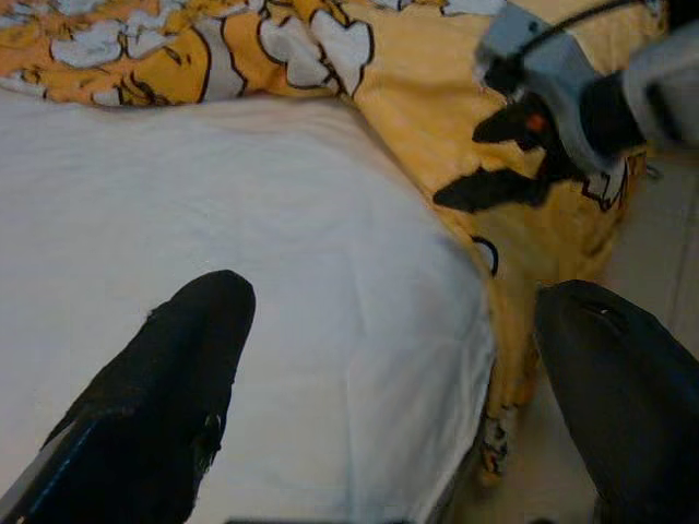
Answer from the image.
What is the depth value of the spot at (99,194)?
44.4 centimetres

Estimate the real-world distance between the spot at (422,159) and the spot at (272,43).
22.9 centimetres

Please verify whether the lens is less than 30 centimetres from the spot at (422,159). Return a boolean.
false

